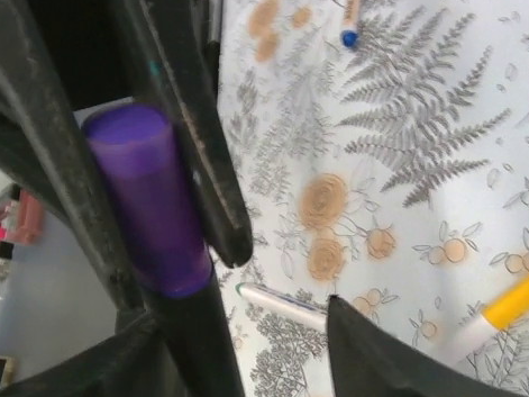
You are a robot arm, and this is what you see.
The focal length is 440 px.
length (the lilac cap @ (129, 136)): 4 centimetres
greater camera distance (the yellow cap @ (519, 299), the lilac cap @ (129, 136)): the yellow cap
